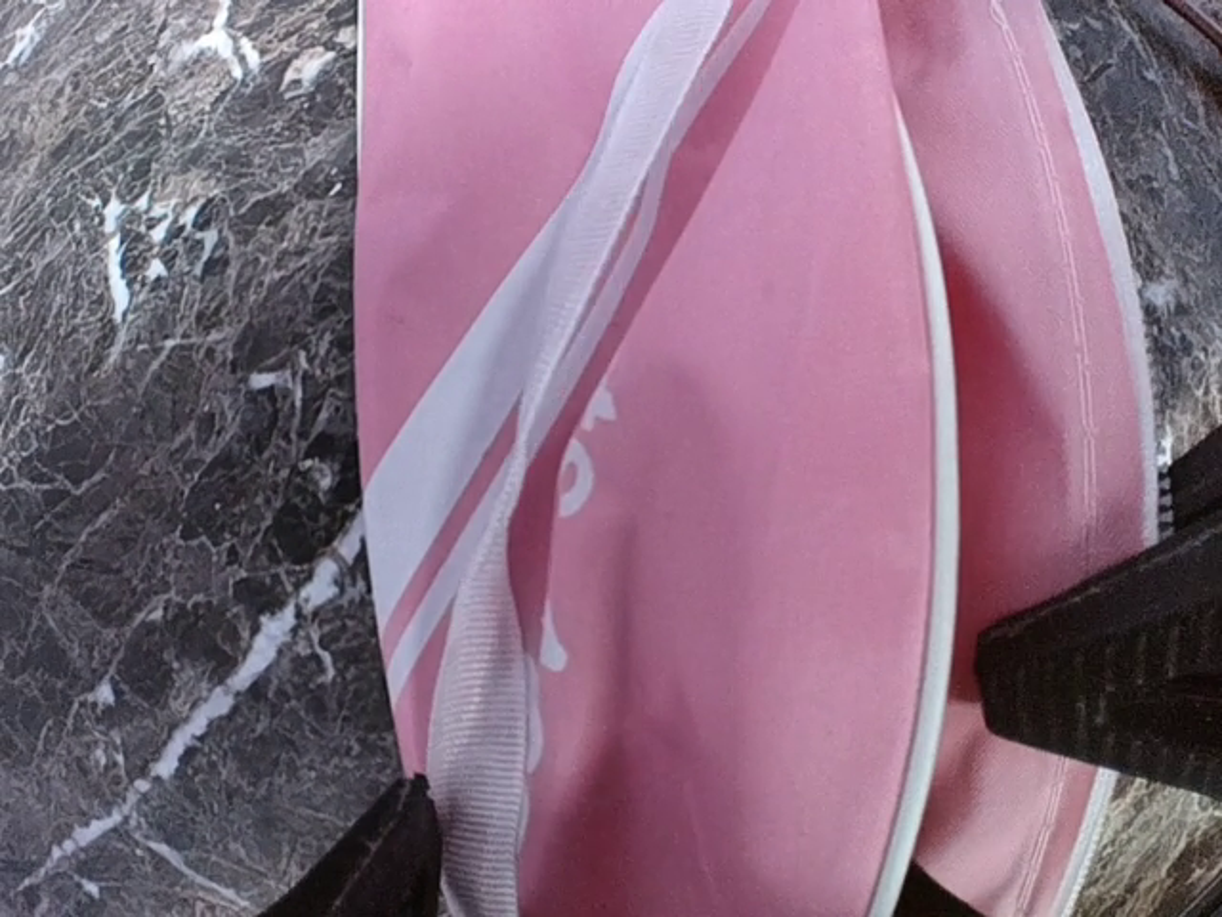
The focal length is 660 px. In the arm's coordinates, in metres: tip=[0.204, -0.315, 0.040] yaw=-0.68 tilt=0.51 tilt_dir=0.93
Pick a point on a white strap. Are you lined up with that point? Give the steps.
White strap: pixel (554, 383)
Spot straight below the gripper: (613, 748)
Error right in the image ≈ -0.008 m
Error up in the image ≈ 0.069 m
Image right, in the arm's axes = (cos(yaw), sin(yaw)) = (cos(-0.68), sin(-0.68)) = (0.778, -0.629)
Image up, in the arm's axes = (-sin(yaw), cos(yaw)) = (0.629, 0.778)
Move = error right × image right + error up × image up = -0.008 × (0.778, -0.629) + 0.069 × (0.629, 0.778) = (0.037, 0.059) m
Target = tip + move = (0.204, -0.315) + (0.037, 0.059) = (0.241, -0.256) m
Length of the move = √(0.037² + 0.059²) = 0.070 m
Lined up (within 0.02 m)? 0.070 ≥ 0.02, so no
